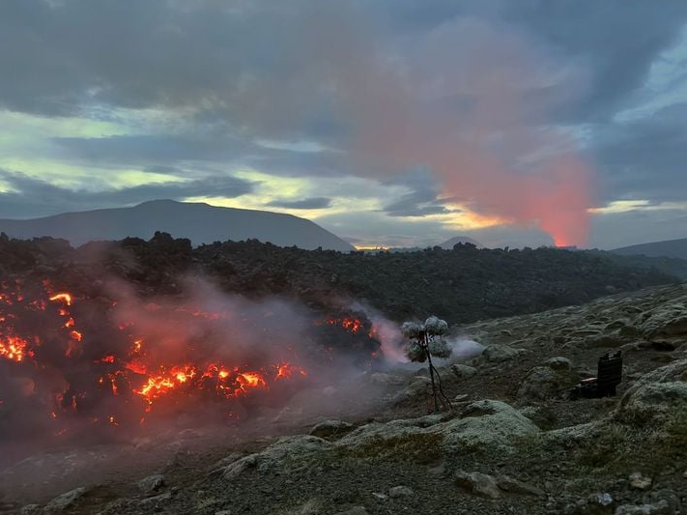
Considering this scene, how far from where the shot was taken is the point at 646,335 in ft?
83.9

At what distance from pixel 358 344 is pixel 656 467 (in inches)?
1460

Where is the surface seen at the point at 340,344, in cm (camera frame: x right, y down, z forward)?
(-28, 865, 4431)

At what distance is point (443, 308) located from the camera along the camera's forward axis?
7615 centimetres

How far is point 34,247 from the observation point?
42041 millimetres

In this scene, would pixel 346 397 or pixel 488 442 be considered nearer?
pixel 488 442

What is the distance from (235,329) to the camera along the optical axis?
38453 millimetres

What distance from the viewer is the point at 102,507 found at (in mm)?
16866

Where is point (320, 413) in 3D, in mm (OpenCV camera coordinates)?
(-1546, 10439, 29879)

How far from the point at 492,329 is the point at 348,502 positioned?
55153mm

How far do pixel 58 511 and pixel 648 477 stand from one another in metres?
19.5

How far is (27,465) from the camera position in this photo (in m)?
24.7

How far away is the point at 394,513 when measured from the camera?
959 centimetres

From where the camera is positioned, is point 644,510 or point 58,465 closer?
point 644,510

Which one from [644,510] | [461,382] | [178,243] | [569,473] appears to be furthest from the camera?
[178,243]

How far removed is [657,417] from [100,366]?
3376cm

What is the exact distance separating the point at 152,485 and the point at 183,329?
65.2ft

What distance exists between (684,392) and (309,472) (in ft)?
33.2

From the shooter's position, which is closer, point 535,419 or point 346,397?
point 535,419

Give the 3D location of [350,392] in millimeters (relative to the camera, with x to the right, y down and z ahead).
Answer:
(523, 10406, 34248)

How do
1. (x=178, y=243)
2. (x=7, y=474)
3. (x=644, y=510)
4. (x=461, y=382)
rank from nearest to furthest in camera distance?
(x=644, y=510), (x=7, y=474), (x=461, y=382), (x=178, y=243)

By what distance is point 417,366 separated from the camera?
43.1 meters

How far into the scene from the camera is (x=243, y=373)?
1378 inches
